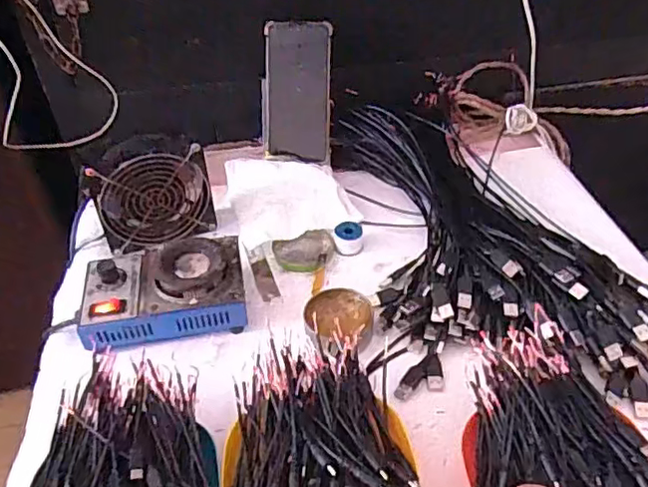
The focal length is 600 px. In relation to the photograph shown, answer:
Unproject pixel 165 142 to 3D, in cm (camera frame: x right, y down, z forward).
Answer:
(-16.6, -10.6, 63.2)

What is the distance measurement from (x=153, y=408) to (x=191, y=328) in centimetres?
11.0

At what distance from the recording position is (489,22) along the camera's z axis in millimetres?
779

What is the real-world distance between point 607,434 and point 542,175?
0.397m

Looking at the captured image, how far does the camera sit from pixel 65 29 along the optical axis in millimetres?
690

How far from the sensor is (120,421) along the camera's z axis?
43.8 cm

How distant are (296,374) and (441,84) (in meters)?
0.491

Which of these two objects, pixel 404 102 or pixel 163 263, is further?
pixel 404 102

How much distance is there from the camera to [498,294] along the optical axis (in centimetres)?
53.5

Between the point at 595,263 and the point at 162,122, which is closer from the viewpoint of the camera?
the point at 595,263

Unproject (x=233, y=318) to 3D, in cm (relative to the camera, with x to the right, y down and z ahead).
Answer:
(-8.4, 7.0, 56.2)

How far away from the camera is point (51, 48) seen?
69.9 centimetres

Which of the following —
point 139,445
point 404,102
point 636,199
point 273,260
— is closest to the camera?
point 139,445

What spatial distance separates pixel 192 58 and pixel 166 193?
0.680ft

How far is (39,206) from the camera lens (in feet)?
3.024

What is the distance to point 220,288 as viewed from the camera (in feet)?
1.846

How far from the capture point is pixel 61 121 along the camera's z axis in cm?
75.8

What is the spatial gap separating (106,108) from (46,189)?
0.221m

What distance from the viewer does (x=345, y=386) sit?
1.512 feet

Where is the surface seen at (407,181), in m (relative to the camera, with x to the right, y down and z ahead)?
(0.097, -0.073, 0.701)

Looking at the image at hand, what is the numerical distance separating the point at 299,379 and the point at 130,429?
12.8 centimetres

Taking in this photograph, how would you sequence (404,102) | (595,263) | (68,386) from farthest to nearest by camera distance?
(404,102) → (595,263) → (68,386)

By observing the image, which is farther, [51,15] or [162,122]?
[162,122]
